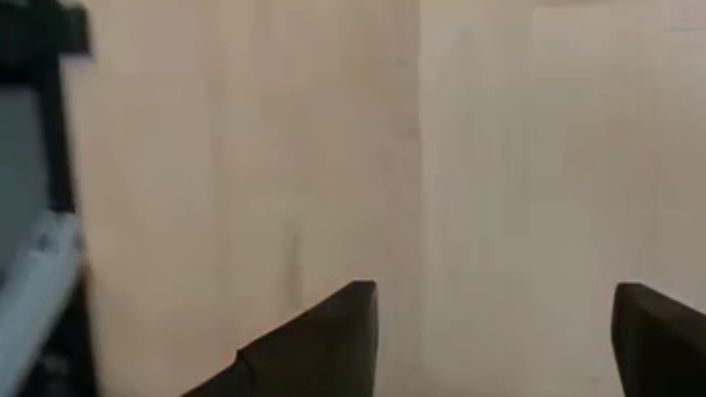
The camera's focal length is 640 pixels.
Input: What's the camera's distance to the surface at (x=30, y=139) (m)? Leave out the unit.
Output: 0.356
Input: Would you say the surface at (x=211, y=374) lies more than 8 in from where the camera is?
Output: yes
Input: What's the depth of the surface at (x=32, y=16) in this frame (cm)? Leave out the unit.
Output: 33.2
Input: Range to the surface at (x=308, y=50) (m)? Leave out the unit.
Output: 0.283
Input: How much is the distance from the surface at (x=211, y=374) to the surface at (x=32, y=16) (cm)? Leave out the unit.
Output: 19.5
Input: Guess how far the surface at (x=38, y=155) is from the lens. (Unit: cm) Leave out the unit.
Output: 35.6
